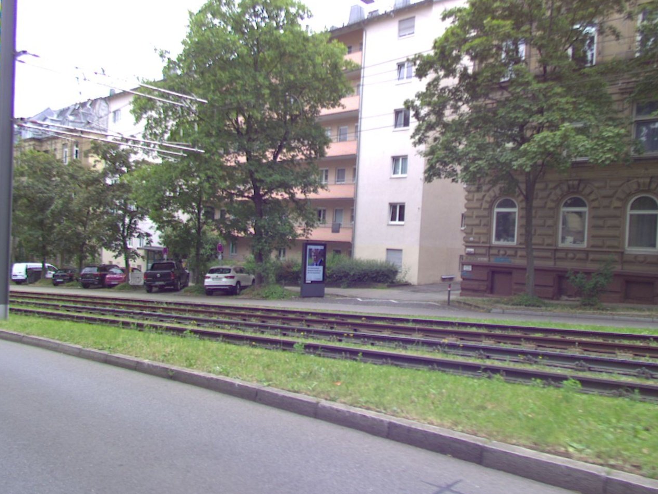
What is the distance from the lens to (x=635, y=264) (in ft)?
65.1

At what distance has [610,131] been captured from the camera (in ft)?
49.3

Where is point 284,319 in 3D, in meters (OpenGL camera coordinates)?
(-1.19, -1.92, -14.24)

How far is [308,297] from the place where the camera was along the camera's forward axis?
2507 cm

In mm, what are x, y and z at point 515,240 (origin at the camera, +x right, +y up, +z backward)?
(8817, 279, -24257)

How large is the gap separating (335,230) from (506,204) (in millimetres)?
11722

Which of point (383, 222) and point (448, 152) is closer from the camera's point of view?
point (448, 152)

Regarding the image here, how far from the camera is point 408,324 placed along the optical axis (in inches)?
491

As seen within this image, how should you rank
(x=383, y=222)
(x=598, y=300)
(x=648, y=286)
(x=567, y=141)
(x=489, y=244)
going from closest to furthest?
(x=567, y=141)
(x=598, y=300)
(x=648, y=286)
(x=489, y=244)
(x=383, y=222)

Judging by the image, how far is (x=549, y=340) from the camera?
29.4 feet

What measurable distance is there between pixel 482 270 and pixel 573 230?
6316mm

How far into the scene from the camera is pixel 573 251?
70.2 ft

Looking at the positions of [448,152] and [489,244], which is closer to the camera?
[448,152]

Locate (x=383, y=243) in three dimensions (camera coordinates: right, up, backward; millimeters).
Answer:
(3361, 237, -31633)

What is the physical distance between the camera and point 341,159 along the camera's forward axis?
116ft

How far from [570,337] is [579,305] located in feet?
26.6

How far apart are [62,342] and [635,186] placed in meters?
20.0

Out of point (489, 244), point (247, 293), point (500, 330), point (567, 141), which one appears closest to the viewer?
point (500, 330)

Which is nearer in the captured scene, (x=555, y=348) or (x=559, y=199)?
(x=555, y=348)

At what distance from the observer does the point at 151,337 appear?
10575mm

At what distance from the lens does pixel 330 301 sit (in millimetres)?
24785

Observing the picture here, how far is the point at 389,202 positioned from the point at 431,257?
4057 mm

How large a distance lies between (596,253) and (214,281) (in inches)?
729
